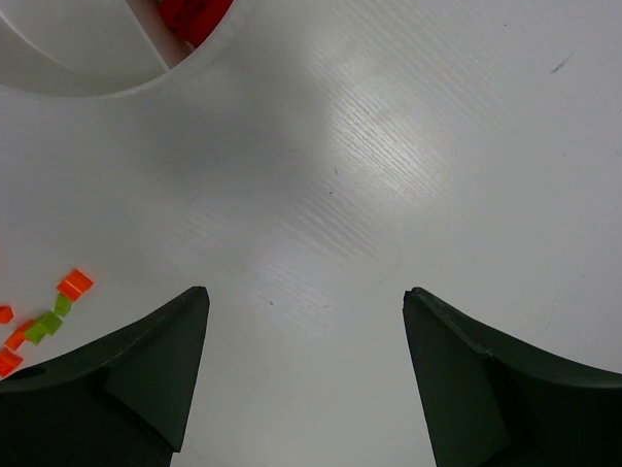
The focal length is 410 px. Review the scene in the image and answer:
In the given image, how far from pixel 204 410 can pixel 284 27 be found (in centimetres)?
29.6

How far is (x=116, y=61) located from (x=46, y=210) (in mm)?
108

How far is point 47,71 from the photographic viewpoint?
209 millimetres

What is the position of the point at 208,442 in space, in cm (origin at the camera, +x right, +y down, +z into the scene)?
(-9.0, 18.4, 35.2)

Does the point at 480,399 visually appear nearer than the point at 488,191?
Yes

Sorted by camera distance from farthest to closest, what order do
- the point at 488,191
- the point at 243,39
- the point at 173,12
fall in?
the point at 488,191 → the point at 243,39 → the point at 173,12

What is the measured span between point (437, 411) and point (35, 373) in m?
0.097

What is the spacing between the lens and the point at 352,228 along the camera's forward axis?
281mm

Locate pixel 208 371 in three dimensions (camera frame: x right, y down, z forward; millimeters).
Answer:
(-82, 110, 321)

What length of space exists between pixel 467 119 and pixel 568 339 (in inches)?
8.50

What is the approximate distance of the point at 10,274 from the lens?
0.276 m

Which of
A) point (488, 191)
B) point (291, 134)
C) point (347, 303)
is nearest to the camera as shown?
point (291, 134)

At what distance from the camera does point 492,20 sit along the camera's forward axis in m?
0.236

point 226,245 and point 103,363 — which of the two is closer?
point 103,363

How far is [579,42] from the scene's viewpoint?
245 mm

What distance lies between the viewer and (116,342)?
0.092 m

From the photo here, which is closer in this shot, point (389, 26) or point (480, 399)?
point (480, 399)

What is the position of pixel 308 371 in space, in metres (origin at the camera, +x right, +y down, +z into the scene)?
(-0.002, 0.112, 0.329)

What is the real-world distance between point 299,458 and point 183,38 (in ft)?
1.155

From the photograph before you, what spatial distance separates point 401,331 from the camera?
32.0cm

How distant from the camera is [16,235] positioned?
0.265 meters

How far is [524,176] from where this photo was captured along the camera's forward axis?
0.276 metres

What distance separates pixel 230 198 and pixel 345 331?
13.6 cm
